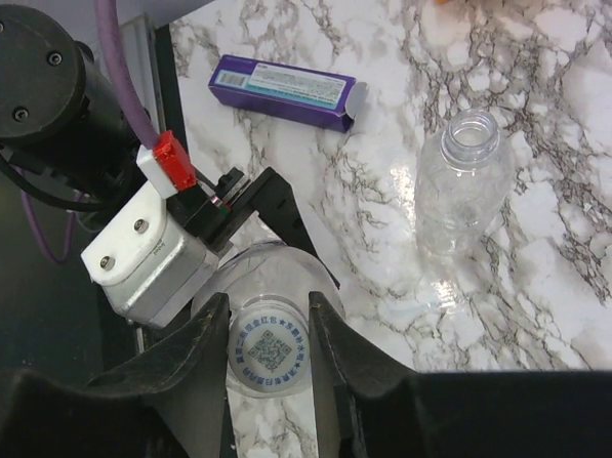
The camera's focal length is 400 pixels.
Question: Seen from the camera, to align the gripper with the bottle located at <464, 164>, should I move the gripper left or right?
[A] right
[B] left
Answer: [A] right

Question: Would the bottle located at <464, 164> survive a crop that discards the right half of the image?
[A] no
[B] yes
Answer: [A] no

